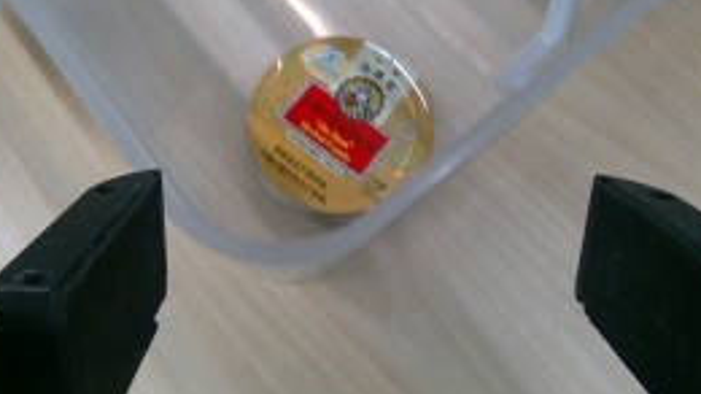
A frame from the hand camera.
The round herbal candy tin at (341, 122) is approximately 68 millimeters in width.
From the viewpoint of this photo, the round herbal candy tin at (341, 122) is 215 millimeters away.
